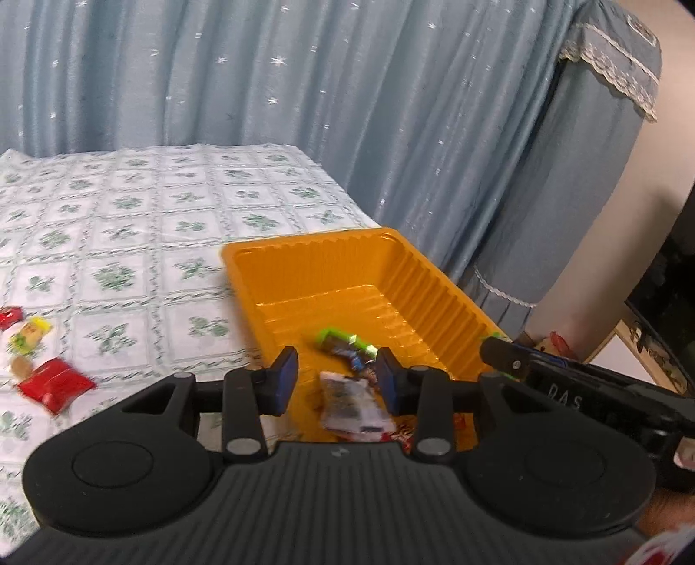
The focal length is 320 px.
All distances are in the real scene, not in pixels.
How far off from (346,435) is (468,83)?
46.32 inches

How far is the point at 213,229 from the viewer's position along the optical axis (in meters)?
0.406

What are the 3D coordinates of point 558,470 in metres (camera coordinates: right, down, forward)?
(0.043, 0.038, 0.044)

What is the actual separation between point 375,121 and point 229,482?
3.195 ft

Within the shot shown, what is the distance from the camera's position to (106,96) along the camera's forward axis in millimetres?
520

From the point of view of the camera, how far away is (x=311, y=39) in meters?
0.601

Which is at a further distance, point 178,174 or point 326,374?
point 178,174

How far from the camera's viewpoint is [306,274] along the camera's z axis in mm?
342

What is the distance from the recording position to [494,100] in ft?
3.136

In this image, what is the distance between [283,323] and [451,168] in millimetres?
1071

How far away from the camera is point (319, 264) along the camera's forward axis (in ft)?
1.133

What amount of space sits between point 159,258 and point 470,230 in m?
1.244

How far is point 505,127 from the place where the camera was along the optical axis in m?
1.037

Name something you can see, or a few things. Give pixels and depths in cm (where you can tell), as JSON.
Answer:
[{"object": "orange tray", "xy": [416, 278], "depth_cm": 35.3}, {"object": "red packet", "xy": [54, 384]}, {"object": "blue curtain", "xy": [303, 87], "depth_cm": 68.6}, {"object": "green-wrapped snack", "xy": [342, 341], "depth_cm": 28.8}]

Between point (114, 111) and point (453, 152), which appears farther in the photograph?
point (453, 152)

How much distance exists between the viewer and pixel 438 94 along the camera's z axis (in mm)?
902

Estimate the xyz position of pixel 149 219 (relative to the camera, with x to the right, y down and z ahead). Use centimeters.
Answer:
(-26.1, -7.6, 38.8)

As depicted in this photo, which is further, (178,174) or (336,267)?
(178,174)
